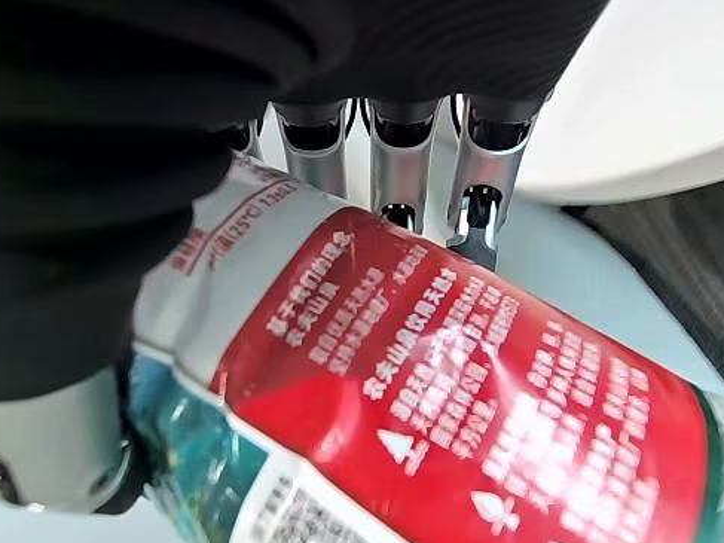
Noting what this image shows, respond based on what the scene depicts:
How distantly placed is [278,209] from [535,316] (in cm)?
5.3

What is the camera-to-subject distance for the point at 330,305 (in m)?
0.081

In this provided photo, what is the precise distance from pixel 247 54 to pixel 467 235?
0.107m

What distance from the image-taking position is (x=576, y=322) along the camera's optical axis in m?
0.086

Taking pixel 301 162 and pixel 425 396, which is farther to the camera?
pixel 301 162

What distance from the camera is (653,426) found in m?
0.072

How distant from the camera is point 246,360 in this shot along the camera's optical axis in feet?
0.252

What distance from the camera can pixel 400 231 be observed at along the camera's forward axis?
91 millimetres

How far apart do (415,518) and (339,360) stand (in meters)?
0.026

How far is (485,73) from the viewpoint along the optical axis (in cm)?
7.3

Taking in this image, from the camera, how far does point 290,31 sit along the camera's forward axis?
0.166 feet

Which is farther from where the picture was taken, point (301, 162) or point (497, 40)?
point (301, 162)

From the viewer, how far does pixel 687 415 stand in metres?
0.074

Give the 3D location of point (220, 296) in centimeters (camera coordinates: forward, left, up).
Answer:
(8.2, 2.6, -0.5)

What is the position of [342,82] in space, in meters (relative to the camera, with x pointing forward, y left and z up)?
(0.072, 0.003, 0.031)

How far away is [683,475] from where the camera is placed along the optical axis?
0.225ft

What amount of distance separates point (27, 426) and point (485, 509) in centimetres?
6.6

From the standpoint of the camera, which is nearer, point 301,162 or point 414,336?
point 414,336

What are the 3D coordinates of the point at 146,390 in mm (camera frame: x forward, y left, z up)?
(79, 37, -20)

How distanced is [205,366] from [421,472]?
3.9 cm
